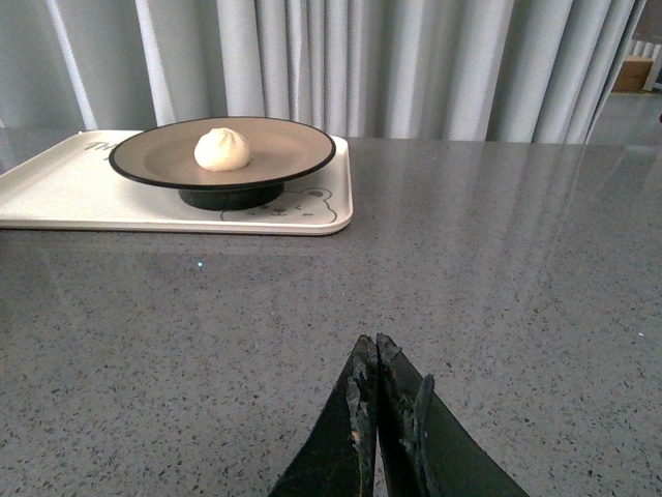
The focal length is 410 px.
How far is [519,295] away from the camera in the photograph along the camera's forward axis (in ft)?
1.020

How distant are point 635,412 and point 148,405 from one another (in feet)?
0.871

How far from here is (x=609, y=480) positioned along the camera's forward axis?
0.191 meters

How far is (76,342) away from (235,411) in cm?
12.3

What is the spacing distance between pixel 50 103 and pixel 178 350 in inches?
24.87

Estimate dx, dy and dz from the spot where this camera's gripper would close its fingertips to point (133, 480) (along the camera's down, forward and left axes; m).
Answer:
(0.081, 0.086, 0.098)

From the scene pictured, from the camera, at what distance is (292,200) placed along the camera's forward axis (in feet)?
1.438

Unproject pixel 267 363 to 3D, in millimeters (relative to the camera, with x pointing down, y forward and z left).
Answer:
(66, 248, 39)

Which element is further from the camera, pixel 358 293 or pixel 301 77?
pixel 301 77

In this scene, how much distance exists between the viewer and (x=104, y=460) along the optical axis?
7.68 inches

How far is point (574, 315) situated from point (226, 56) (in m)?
0.555

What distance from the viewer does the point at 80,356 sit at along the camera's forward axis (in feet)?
0.822

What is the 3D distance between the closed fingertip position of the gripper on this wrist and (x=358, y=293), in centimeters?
21.0

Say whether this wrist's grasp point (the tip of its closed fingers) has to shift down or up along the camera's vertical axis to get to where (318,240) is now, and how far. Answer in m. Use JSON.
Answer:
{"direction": "up", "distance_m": 0.034}

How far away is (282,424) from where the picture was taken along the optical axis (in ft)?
0.699

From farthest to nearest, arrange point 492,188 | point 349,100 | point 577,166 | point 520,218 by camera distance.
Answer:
point 349,100 → point 577,166 → point 492,188 → point 520,218

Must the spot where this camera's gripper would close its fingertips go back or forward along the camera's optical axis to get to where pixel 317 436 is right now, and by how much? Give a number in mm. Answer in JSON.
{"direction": "back", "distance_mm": 34}

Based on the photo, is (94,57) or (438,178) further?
(94,57)

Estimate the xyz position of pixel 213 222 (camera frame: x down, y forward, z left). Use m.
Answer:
(-0.029, 0.371, 0.106)

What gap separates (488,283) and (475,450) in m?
0.280

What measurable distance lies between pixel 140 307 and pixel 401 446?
0.266 metres

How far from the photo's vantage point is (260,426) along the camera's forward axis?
21.2cm

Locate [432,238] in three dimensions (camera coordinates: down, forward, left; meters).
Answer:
(-0.014, 0.383, -0.094)

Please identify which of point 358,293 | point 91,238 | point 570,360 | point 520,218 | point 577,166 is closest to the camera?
point 570,360

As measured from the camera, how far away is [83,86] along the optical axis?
0.591 m

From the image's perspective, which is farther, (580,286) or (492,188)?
(492,188)

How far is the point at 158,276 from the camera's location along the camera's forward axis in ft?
1.062
